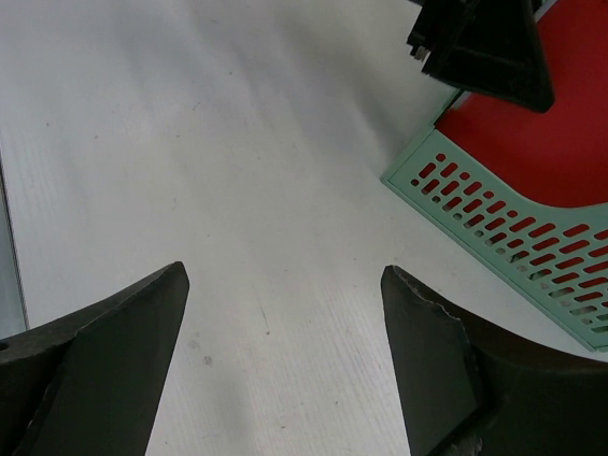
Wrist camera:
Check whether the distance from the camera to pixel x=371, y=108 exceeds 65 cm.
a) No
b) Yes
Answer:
a
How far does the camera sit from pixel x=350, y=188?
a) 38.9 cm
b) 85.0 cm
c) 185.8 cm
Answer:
a
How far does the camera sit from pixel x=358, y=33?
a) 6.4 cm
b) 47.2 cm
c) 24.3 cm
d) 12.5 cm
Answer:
b
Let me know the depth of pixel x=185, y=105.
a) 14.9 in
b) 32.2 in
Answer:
a
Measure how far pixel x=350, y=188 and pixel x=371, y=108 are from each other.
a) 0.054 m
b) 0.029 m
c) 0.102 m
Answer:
c
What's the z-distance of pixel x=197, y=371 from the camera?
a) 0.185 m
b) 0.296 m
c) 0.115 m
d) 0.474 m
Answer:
b
